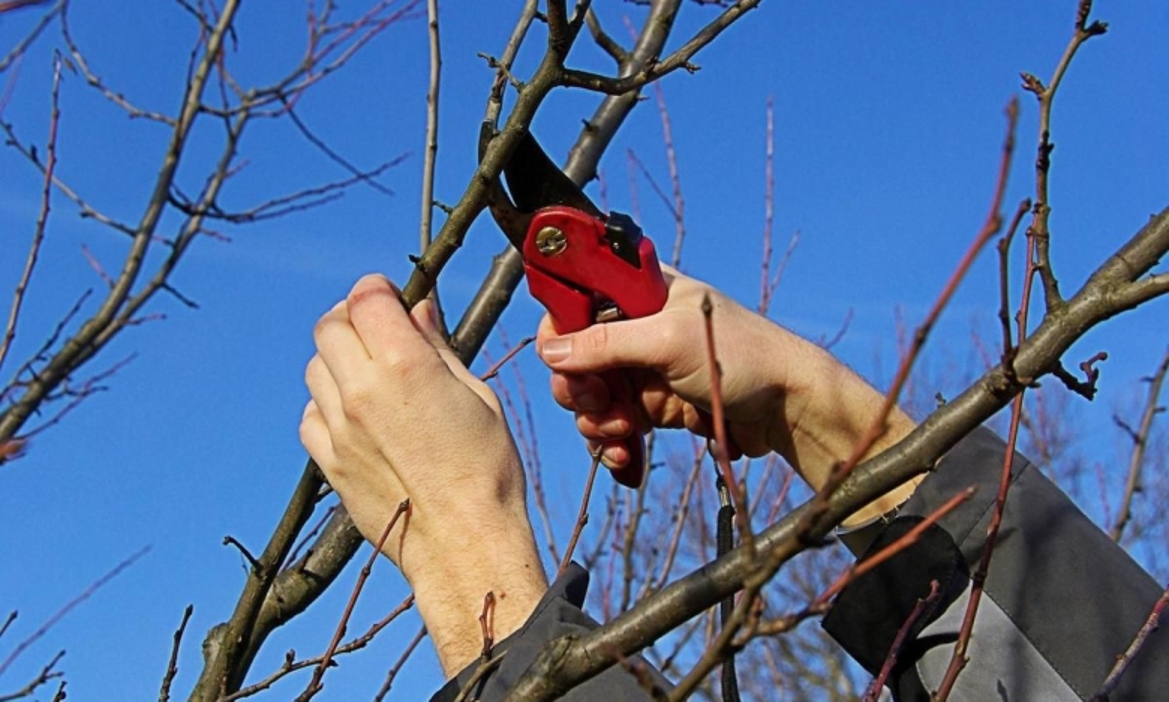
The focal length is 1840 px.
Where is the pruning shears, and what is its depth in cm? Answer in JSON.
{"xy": [576, 258], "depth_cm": 91.9}
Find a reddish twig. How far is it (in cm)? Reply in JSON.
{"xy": [1001, 503], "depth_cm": 77.7}
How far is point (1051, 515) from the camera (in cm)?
85.5
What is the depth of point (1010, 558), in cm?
84.3
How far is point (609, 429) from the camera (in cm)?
96.0
